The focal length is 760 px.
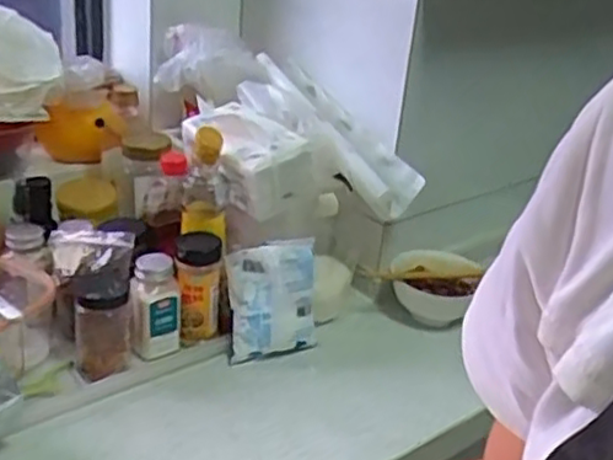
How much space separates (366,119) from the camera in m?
1.044

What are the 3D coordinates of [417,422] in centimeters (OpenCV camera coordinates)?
(11.9, 20.8, 83.1)

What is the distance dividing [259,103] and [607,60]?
0.625 m

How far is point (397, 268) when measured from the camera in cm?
105.4

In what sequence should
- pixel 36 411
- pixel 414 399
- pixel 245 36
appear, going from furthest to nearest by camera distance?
pixel 245 36, pixel 414 399, pixel 36 411

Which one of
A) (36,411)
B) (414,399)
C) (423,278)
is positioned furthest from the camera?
(423,278)

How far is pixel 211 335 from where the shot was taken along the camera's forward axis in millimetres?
929

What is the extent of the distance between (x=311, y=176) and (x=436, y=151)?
22.4cm

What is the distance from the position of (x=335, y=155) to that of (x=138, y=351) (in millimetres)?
337

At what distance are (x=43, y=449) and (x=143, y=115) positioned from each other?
49.4cm

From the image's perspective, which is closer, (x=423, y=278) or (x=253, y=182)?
(x=253, y=182)

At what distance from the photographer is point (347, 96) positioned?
3.467ft

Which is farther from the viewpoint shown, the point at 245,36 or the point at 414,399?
the point at 245,36

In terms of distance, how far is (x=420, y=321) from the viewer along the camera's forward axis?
1.015 m

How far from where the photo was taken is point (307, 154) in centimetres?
90.9

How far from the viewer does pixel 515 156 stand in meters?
1.194

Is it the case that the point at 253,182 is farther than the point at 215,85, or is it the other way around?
the point at 215,85

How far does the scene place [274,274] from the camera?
0.889 metres

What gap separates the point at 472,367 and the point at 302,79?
0.758m

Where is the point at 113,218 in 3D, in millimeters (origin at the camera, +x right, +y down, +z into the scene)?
(-250, -15, 991)

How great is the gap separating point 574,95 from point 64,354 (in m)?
0.866

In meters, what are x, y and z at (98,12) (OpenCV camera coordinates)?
(-0.315, -0.329, 1.153)

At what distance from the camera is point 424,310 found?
1004 millimetres
